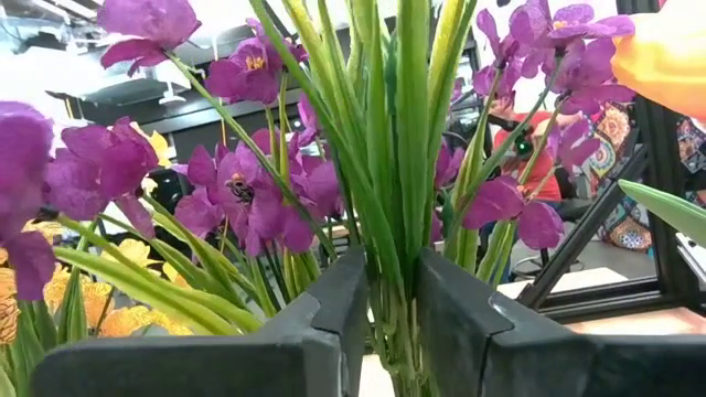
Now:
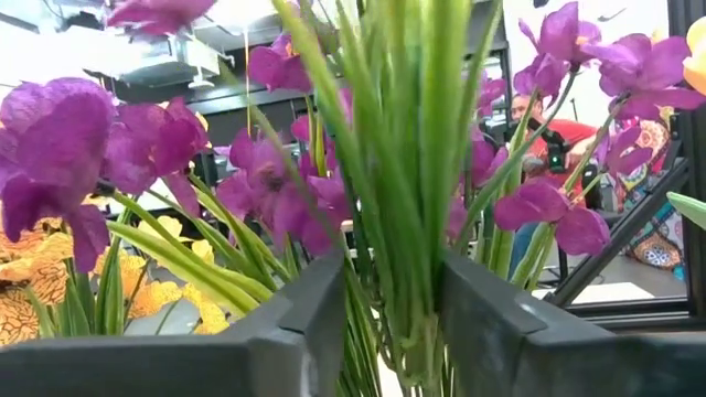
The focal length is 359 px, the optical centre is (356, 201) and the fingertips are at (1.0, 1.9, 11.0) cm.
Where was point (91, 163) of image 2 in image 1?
[29, 189]
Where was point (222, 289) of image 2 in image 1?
[185, 309]
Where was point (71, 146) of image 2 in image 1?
[5, 171]
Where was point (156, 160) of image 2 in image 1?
[103, 183]
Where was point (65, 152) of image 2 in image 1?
[2, 178]
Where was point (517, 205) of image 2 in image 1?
[479, 204]
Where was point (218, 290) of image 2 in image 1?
[182, 310]
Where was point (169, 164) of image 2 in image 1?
[118, 187]
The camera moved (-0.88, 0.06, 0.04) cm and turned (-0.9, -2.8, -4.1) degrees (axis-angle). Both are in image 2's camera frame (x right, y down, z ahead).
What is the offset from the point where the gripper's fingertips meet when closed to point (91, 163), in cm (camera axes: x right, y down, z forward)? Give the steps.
Match in image 1: (29, 189)
Lens distortion: small
Corrected for the turn = (29, 189) rotated by (0.9, 2.8, 4.1) degrees = (61, 162)
Shift in x = 61 - 91 = -30 px
Pixels from centre = 61 - 356 = -295 px
Depth = (focal length · move right - pixels from centre · move ahead) / shift = (359 · (-0.88) - (-295) · 0.04) / (-30) = (-315.92 - (-11.8)) / (-30) = -304.12 / (-30) = 10.1 cm
Right of the camera = (x - centre x) · depth / focal length = (91 - 356) · 10.1 / 359 = -7.5 cm
Down from the camera = (y - centre y) · depth / focal length = (163 - 201) · 10.1 / 359 = -1.1 cm
Offset = (right, down, depth) - fingertips = (-7.5, -1.1, 10.1) - (1.0, 1.9, 11.0) = (-8.5, -3.0, -0.9) cm
Between the fingers? no
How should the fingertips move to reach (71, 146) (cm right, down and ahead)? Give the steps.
Match in image 1: (5, 171)
Lens distortion: small
Corrected for the turn = (5, 171) rotated by (0.9, 2.8, 4.1) degrees = (40, 143)
Shift in x = 40 - 71 = -31 px
Pixels from centre = 40 - 356 = -316 px
Depth = (focal length · move right - pixels from centre · move ahead) / shift = (359 · (-0.88) - (-316) · 0.04) / (-31) = (-315.92 - (-12.64)) / (-31) = -303.28 / (-31) = 9.8 cm
Right of the camera = (x - centre x) · depth / focal length = (71 - 356) · 9.8 / 359 = -7.8 cm
Down from the camera = (y - centre y) · depth / focal length = (146 - 201) · 9.8 / 359 = -1.5 cm
Offset = (right, down, depth) - fingertips = (-7.8, -1.5, 9.8) - (1.0, 1.9, 11.0) = (-8.8, -3.4, -1.2) cm
Between the fingers? no
